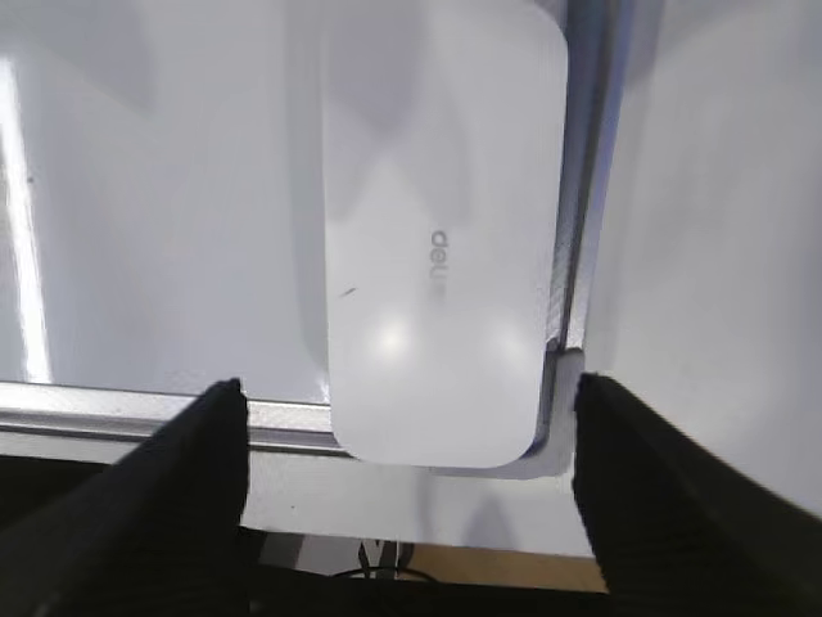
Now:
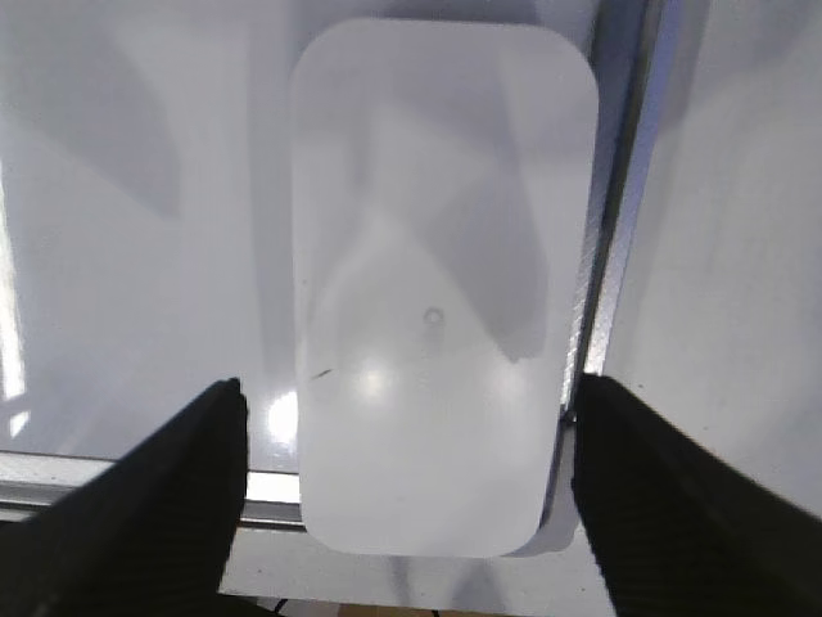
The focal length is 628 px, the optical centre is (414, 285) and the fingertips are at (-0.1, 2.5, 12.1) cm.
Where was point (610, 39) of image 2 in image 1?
[581, 1]
